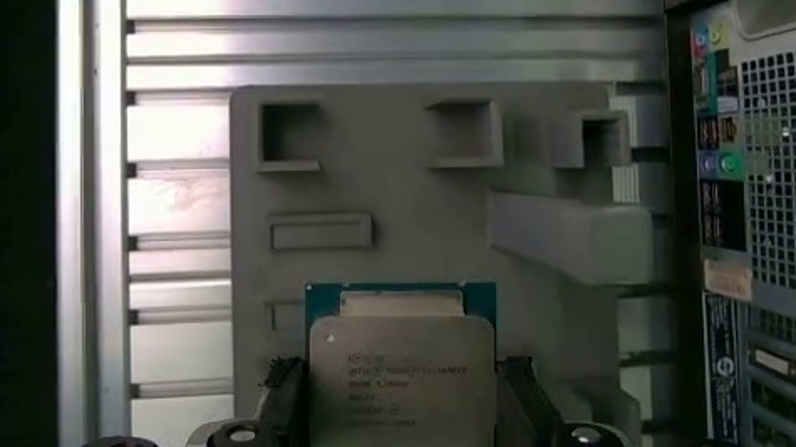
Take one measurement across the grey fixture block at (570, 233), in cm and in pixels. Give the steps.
Real size ≈ 2.8 cm
Endpoints: (567, 273), (574, 200)
Size in the image = √((574 − 567)² + (273 − 200)²) = 73 px
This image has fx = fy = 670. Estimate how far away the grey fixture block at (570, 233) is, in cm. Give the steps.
Depth = focal length × real size / size in the image = 670 × 2.8 / 73 = 25.7 cm
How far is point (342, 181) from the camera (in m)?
0.368
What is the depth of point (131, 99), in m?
0.368
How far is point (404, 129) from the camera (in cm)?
37.3
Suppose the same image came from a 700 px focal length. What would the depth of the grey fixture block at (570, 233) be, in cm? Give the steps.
Depth = focal length × real size / size in the image = 700 × 2.8 / 73 = 26.8 cm
